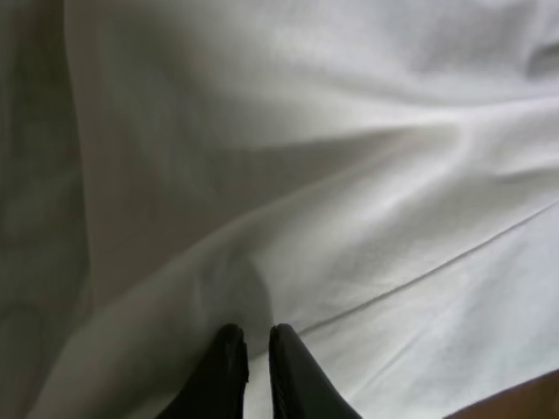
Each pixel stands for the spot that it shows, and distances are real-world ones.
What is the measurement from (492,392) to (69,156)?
0.17 meters

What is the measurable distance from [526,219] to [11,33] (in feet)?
0.56

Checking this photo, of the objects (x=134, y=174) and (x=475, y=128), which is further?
(x=475, y=128)

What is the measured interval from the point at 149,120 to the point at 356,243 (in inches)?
2.79

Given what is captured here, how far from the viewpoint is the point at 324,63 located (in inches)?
4.31

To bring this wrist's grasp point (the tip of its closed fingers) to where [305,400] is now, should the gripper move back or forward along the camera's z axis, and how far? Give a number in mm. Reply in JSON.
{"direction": "back", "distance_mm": 37}

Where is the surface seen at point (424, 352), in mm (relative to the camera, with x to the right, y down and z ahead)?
(51, 50, 135)

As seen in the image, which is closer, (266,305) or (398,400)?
(266,305)

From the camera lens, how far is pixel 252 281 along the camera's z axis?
10.9 cm

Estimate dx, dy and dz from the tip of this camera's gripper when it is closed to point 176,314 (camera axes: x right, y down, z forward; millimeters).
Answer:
(-21, -6, 5)

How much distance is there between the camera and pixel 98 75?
0.09 m

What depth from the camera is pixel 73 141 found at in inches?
3.58

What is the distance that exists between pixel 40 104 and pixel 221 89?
4.5 cm

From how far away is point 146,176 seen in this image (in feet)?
0.32

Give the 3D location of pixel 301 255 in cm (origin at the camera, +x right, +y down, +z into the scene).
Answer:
(0.6, 1.4, 11.3)

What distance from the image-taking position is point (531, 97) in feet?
0.46

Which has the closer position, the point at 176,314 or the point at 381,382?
the point at 176,314

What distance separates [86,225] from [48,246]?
1.1 cm

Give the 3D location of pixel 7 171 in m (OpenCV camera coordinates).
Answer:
(-0.066, -0.009, 0.087)

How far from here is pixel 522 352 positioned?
153mm

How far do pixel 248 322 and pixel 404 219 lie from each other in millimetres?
60

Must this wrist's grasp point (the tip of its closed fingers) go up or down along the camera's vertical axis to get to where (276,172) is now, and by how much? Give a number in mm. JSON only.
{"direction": "up", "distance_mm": 44}

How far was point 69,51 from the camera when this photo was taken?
87mm

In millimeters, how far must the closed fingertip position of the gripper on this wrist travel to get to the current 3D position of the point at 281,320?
19

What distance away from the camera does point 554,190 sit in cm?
14.8
